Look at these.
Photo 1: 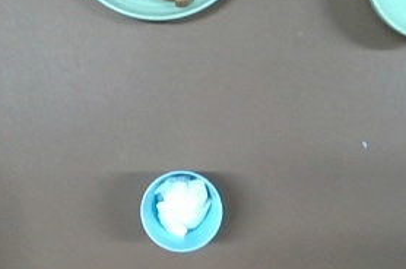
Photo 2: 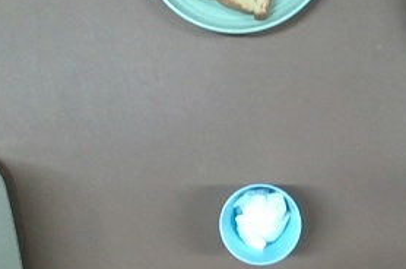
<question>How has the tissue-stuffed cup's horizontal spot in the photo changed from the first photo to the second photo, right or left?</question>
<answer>right</answer>
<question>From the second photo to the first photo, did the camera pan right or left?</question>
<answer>right</answer>
